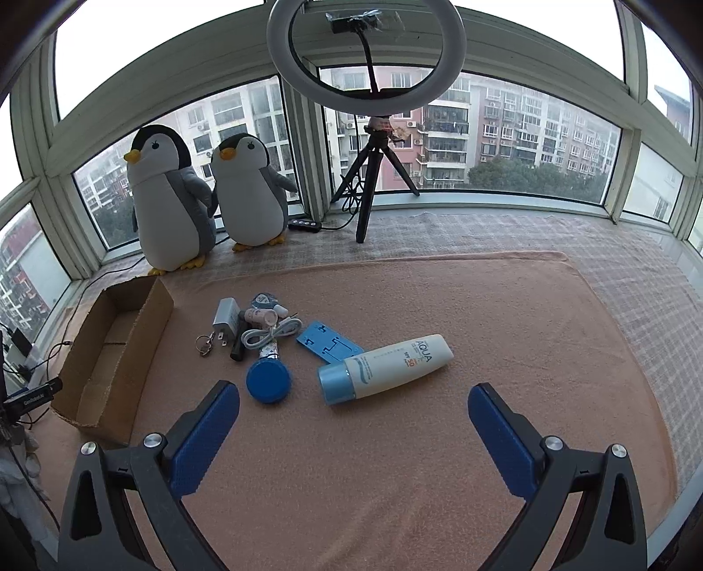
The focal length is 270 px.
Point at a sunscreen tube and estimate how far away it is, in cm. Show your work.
Position in the image: (374, 371)
Opposite edges: (380, 348), (392, 387)
Size in the image = √((392 − 380)² + (387 − 348)²) = 41 px
Real size ≈ 4.2 cm
Distance = focal length × real size / size in the image = 270 × 4.2 / 41 = 27.7 cm
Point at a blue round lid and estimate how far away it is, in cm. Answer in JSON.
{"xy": [267, 377], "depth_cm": 27.1}
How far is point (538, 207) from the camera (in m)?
0.54
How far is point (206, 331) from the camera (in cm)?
34.5
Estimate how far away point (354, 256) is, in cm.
43.7
